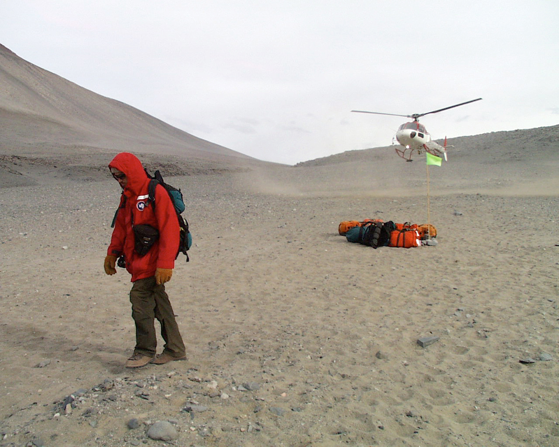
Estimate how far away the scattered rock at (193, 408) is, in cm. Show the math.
Edge pixels: (183, 407), (207, 409)
Real span ~ 17.1 cm
Span in the image = sqrt((207 - 183)**2 + (409 - 407)**2) = 24 px
Focal length ~ 450 px
Distance from the camera = focal length * real span / span in the image = 450 * 17.1 / 24 = 320.6 cm
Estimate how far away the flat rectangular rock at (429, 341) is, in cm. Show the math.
Edge pixels: (416, 342), (438, 339)
Real span ~ 21.8 cm
Span in the image = sqrt((438 - 416)**2 + (342 - 339)**2) = 22 px
Distance from the camera = focal length * real span / span in the image = 450 * 21.8 / 22 = 445.9 cm
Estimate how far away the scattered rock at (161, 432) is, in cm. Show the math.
Edge pixels: (147, 430), (177, 433)
Real span ~ 19.0 cm
Span in the image = sqrt((177 - 147)**2 + (433 - 430)**2) = 30 px
Distance from the camera = focal length * real span / span in the image = 450 * 19.0 / 30 = 285.0 cm
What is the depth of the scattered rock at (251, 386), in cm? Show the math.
Edge pixels: (242, 386), (259, 386)
Real span ~ 13.1 cm
Span in the image = 259 - 242 = 17 px
Distance from the camera = focal length * real span / span in the image = 450 * 13.1 / 17 = 346.8 cm
